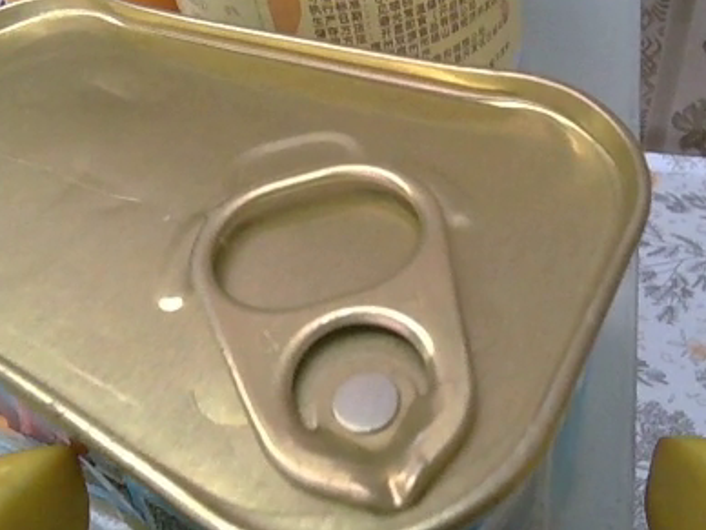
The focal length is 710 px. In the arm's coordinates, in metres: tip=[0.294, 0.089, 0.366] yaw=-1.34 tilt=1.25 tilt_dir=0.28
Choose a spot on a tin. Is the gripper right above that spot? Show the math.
Tin: pixel (208, 261)
Spot straight below the gripper: (367, 476)
Offset right in the image ≈ -0.009 m
Offset up in the image ≈ 0.001 m
Image right, in the arm's axes = (cos(yaw), sin(yaw)) = (cos(-1.34), sin(-1.34)) = (0.229, -0.973)
Image up, in the arm's axes = (-sin(yaw), cos(yaw)) = (0.973, 0.229)
Move = offset right × image right + offset up × image up = -0.009 × (0.229, -0.973) + 0.001 × (0.973, 0.229) = (-0.001, 0.009) m
New position = tip + move = (0.294, 0.089) + (-0.001, 0.009) = (0.293, 0.098) m
Distance to move = √((-0.001)² + 0.009²) = 0.009 m
Lined up (within 0.02 m)? 0.009 < 0.02, so yes
